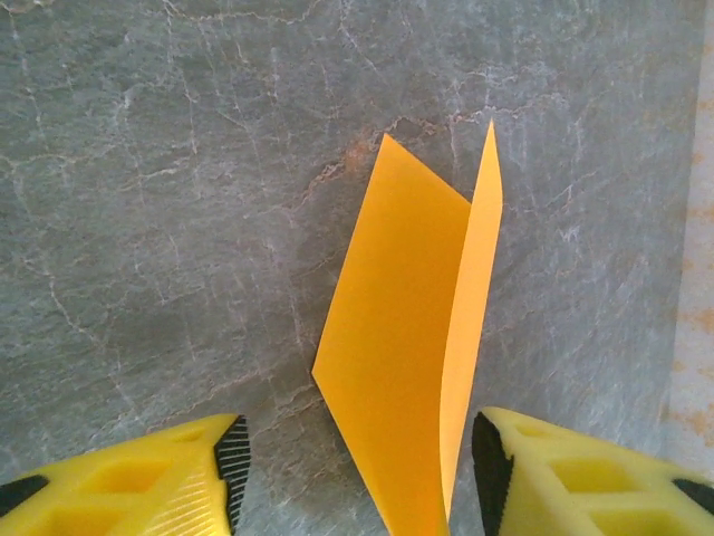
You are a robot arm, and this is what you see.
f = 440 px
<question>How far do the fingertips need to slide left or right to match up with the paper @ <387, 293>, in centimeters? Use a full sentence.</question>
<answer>The left-right offset of the paper @ <387, 293> with respect to the end effector is 1.1 cm to the right.</answer>
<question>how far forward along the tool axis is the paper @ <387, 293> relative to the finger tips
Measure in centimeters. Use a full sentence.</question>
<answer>The forward offset of the paper @ <387, 293> from the gripper's fingertips along the approach axis is 7.4 cm.</answer>
